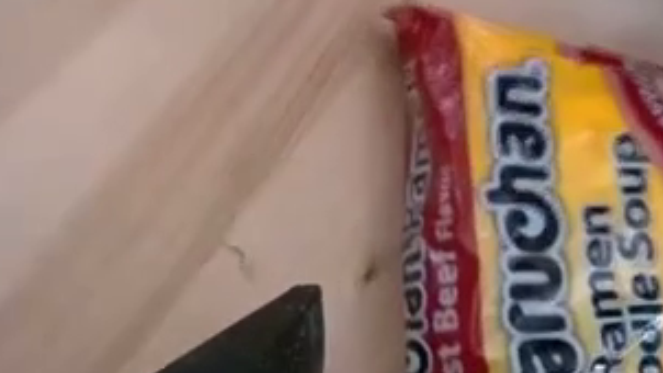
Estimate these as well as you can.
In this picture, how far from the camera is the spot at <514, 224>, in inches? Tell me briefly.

Depth: 5.9 inches.

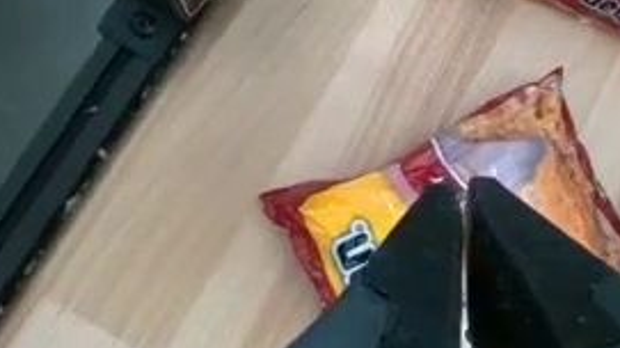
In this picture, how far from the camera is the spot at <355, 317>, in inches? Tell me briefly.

Depth: 2.7 inches.

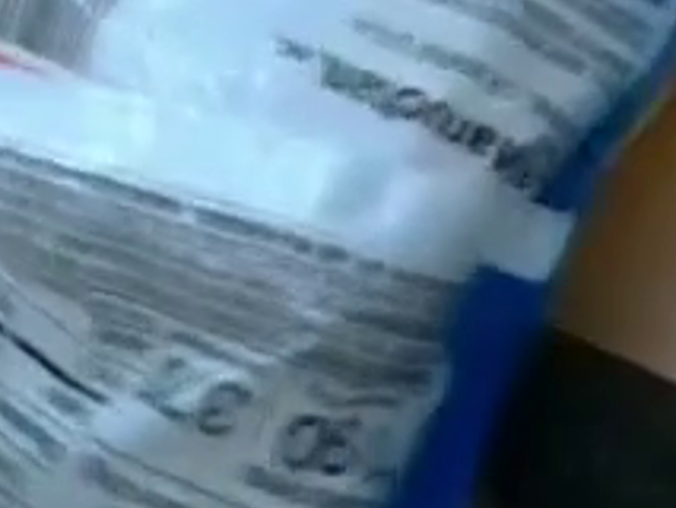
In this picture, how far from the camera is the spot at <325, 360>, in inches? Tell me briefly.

Depth: 3.6 inches.

